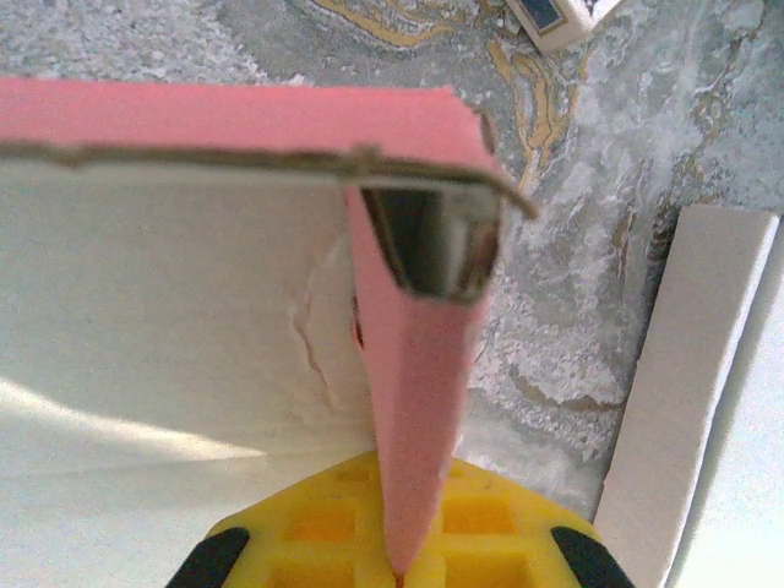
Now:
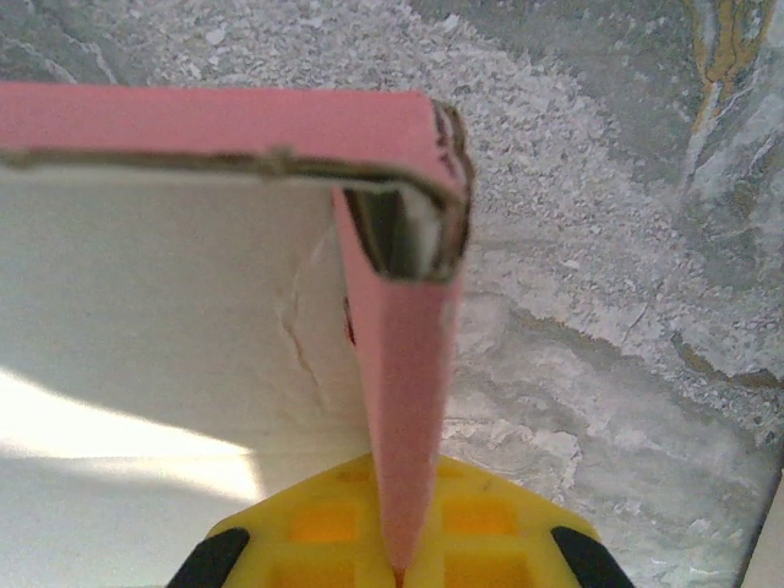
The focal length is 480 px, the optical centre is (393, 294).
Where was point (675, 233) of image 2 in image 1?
[508, 278]
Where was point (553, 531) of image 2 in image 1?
on the gripper
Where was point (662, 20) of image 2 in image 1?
[488, 93]
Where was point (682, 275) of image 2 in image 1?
[516, 315]
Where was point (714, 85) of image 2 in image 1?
[535, 151]
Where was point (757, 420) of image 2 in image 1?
[583, 440]
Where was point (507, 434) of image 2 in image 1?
hidden
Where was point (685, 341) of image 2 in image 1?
[521, 373]
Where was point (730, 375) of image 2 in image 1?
[560, 402]
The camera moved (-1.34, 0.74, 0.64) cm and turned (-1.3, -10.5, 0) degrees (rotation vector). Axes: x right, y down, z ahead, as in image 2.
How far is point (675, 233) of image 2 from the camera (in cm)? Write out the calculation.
In image 1: (508, 278)
Lens distortion: small
Corrected for the turn = (508, 278) rotated by (1.3, 10.5, 0) degrees = (607, 266)
Parallax in x = 607 - 675 = -68 px
Pixels from centre = 607 - 393 = 214 px
Depth = (focal length · move right - pixels from centre · move ahead) / parallax = (480 · (-1.34) - 214 · 0.64) / (-68) = (-643.2 - 136.96) / (-68) = -780.16 / (-68) = 11.5 cm
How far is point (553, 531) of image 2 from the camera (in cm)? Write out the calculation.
In image 1: it moves with the camera, so can't triangulate
Depth by eye ≈ 6.2 cm
